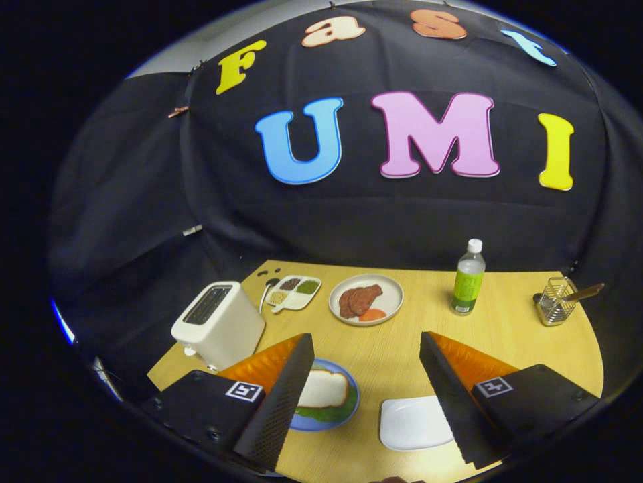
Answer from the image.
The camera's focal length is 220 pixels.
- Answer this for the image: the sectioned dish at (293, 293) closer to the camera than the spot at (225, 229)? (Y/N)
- Y
